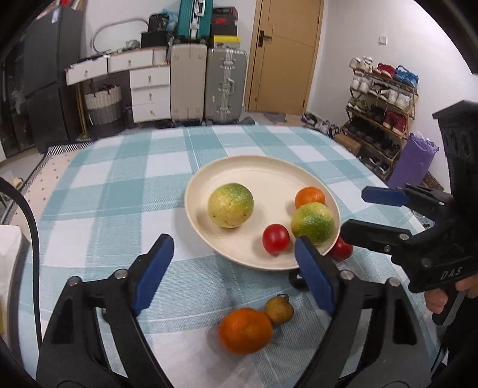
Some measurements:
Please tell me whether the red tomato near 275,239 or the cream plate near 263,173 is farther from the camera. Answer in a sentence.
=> As for the red tomato near 275,239 and the cream plate near 263,173, the farther away is the cream plate.
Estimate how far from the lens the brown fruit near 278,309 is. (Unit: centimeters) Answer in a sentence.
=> From where the picture was taken, the brown fruit near 278,309 is about 13.9 centimetres away.
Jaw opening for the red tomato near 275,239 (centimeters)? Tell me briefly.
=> The red tomato near 275,239 has a width of 3.3 centimetres.
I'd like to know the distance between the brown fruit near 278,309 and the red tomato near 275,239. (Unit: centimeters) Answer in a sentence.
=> The brown fruit near 278,309 and the red tomato near 275,239 are 8.2 centimetres apart.
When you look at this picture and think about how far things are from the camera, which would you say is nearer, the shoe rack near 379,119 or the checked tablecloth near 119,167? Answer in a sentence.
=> In the comparison between the shoe rack near 379,119 and the checked tablecloth near 119,167, the closer to the camera is the checked tablecloth.
